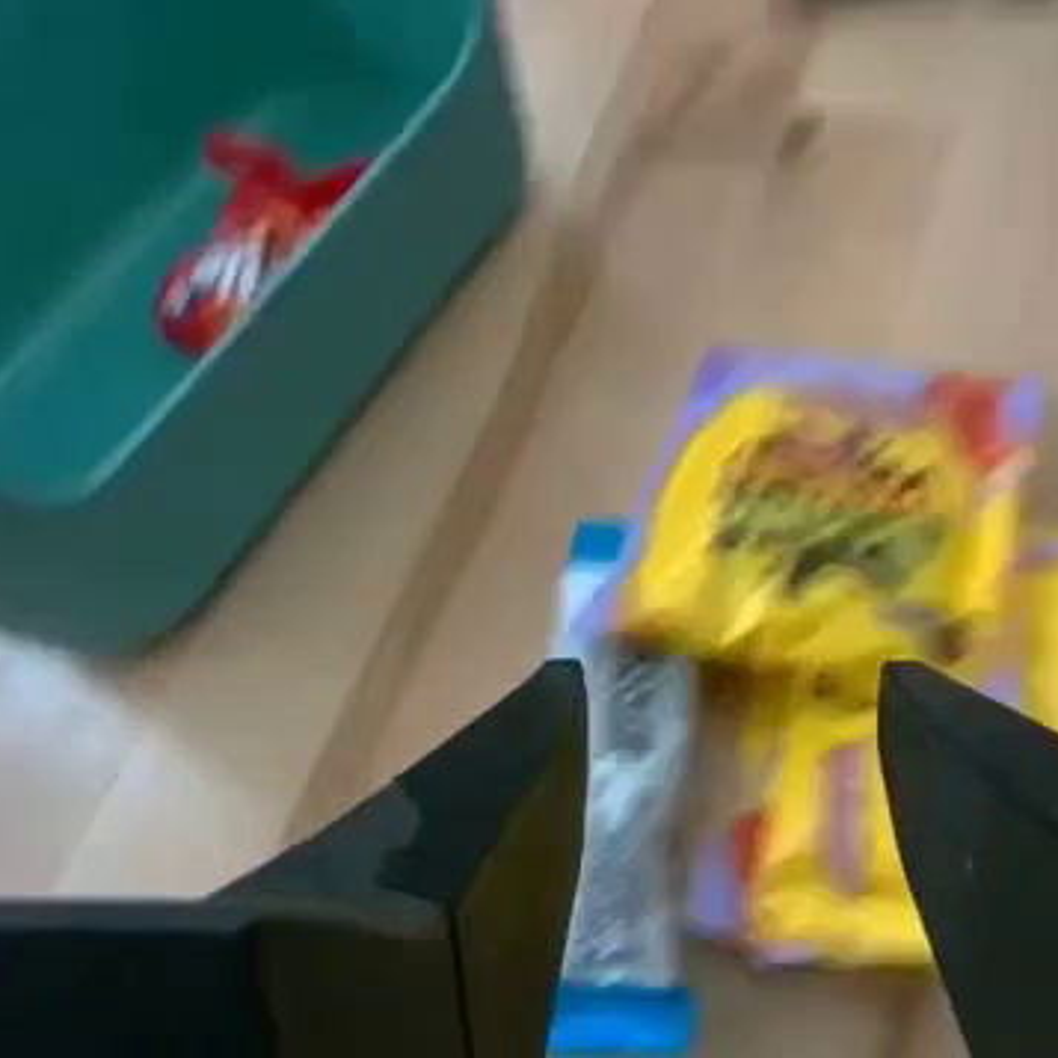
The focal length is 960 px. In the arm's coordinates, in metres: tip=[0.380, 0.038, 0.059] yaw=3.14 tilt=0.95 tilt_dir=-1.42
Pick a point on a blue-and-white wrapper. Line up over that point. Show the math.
Blue-and-white wrapper: pixel (626, 834)
Spot straight below the gripper: (782, 832)
Gap right in the picture ≈ -0.025 m
Gap up in the picture ≈ 0.001 m
Picture right, in the arm's axes = (cos(yaw), sin(yaw)) = (cos(3.14), sin(3.14)) = (-1.000, 0.002)
Picture up, in the arm's axes = (-sin(yaw), cos(yaw)) = (-0.002, -1.000)
Move = gap right × picture right + gap up × picture up = -0.025 × (-1.000, 0.002) + 0.001 × (-0.002, -1.000) = (0.025, -0.001) m
Target = tip + move = (0.380, 0.038) + (0.025, -0.001) = (0.405, 0.037) m
Distance to move = √(0.025² + (-0.001)²) = 0.025 m
Lined up to begin with (within 0.02 m)? 0.025 ≥ 0.02, so no
